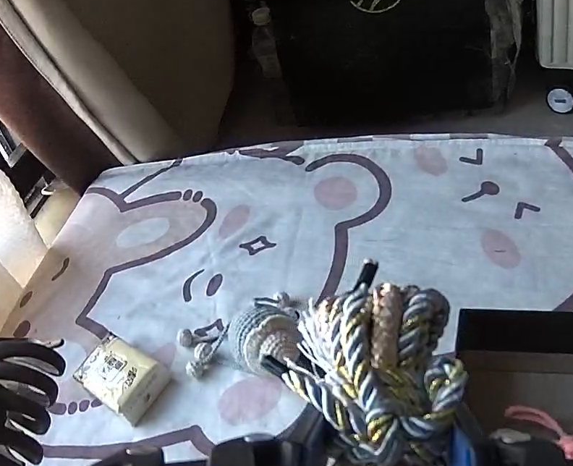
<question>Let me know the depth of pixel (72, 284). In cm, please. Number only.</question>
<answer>56.2</answer>
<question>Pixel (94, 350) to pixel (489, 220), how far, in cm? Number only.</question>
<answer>36.4</answer>
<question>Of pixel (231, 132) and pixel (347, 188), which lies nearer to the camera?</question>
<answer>pixel (347, 188)</answer>
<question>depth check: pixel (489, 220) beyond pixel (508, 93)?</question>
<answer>Nope.</answer>
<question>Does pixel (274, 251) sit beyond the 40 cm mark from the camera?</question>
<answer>Yep.</answer>
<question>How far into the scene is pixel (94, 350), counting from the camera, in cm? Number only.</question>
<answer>43.8</answer>
